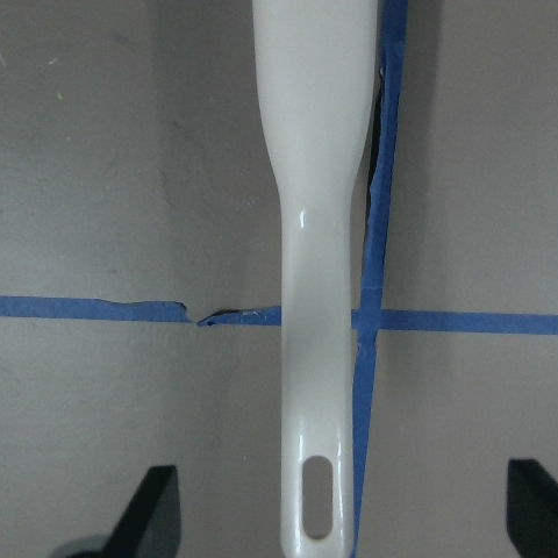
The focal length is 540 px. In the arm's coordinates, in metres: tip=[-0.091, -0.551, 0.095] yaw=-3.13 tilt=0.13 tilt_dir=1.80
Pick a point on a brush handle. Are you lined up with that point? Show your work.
Brush handle: pixel (315, 45)
Going straight down, the gripper lands at: (333, 441)
Gap right in the image ≈ -0.002 m
Gap up in the image ≈ 0.126 m
Image right, in the arm's axes = (cos(yaw), sin(yaw)) = (cos(-3.13), sin(-3.13)) = (-1.000, -0.012)
Image up, in the arm's axes = (-sin(yaw), cos(yaw)) = (0.012, -1.000)
Move = gap right * image right + gap up * image up = -0.002 * (-1.000, -0.012) + 0.126 * (0.012, -1.000) = (0.004, -0.126) m
Target = tip + move = (-0.091, -0.551) + (0.004, -0.126) = (-0.087, -0.677) m
Distance to move = sqrt(0.004^2 + (-0.126)^2) = 0.126 m
Lined up (within 0.02 m)? 0.126 >= 0.02, so no
